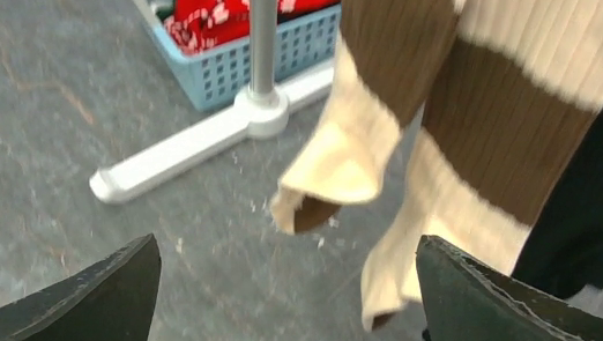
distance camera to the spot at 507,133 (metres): 0.214
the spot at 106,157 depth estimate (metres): 0.504
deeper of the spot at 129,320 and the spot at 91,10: spot at 91,10
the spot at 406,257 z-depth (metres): 0.283
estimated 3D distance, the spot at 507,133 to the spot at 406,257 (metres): 0.099
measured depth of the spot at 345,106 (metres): 0.237
